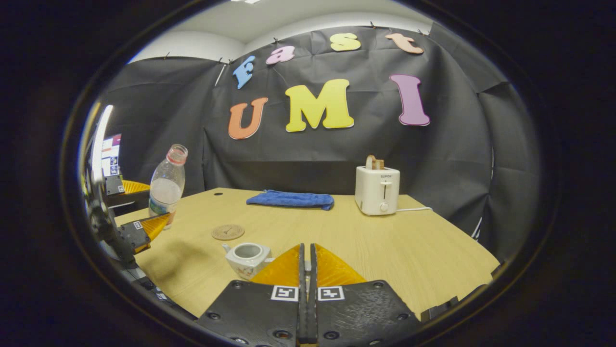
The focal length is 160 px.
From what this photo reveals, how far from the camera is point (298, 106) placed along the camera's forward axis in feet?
2.37

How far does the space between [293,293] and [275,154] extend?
2.531ft

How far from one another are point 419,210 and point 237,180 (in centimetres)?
97.1

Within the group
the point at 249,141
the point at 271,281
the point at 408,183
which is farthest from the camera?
the point at 249,141

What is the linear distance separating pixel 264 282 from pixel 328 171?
64.0cm

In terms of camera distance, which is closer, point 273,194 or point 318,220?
point 318,220

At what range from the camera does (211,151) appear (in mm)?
966

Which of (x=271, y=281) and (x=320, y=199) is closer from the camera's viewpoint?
(x=271, y=281)

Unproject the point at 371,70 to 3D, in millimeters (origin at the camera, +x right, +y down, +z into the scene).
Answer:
(313, -623, 543)

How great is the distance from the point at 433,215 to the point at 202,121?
5.163ft

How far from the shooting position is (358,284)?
2.54 inches

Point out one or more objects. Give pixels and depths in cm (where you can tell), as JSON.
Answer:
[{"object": "round coaster", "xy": [227, 232], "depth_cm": 34.2}, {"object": "toaster", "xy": [377, 190], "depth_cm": 42.6}, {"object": "folded blue cloth", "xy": [288, 199], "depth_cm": 59.5}, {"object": "teapot", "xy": [246, 258]}]

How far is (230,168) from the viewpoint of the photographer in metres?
0.91

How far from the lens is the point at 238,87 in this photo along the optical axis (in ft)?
2.91

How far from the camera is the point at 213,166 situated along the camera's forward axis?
97.4cm

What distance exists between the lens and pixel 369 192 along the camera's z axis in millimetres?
441

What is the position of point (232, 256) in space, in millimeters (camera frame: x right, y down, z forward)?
(-115, 132, 178)

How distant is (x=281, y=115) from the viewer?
763 mm
